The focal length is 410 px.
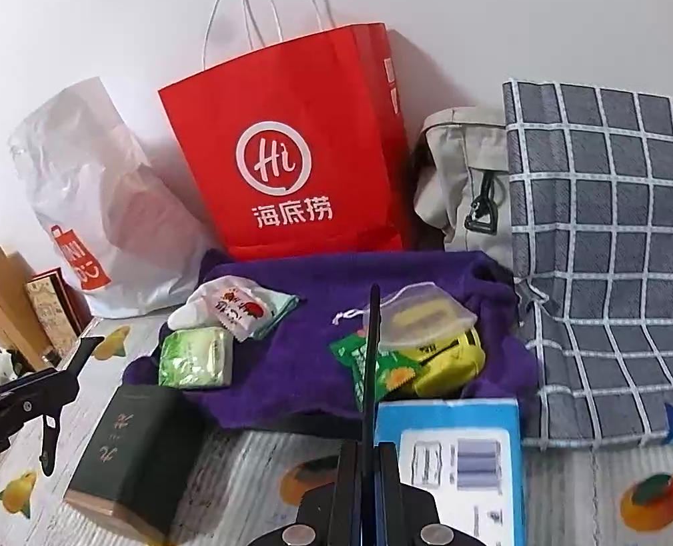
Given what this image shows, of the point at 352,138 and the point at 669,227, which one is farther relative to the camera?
the point at 352,138

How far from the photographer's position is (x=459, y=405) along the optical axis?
23.0 cm

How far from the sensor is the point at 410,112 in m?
0.463

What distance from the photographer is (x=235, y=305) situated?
1.371 feet

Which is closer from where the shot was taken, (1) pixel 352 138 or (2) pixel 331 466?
(2) pixel 331 466

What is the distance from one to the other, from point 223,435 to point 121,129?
0.369 metres

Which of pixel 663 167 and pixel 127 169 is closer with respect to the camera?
pixel 663 167

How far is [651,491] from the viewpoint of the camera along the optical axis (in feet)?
0.612

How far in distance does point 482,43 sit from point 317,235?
0.960ft

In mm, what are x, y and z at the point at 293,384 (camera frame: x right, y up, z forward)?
(-39, -97, 352)

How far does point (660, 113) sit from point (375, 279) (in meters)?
0.341

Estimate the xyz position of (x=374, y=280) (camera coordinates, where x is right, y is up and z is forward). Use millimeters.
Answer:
(41, -8, 441)

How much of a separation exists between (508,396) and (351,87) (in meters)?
0.296

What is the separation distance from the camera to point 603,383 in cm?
25.1

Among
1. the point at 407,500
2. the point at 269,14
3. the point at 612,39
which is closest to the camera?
the point at 407,500

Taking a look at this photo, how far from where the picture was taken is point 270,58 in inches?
14.07

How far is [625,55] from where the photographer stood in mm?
338

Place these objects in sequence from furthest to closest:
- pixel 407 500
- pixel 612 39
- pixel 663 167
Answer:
pixel 612 39, pixel 663 167, pixel 407 500

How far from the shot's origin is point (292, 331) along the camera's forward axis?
16.37 inches

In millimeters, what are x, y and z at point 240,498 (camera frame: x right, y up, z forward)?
(-77, -169, 275)

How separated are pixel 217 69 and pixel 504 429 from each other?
0.408 metres

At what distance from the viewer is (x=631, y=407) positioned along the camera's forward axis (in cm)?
22.3

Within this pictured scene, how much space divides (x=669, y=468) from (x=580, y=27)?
44.5cm
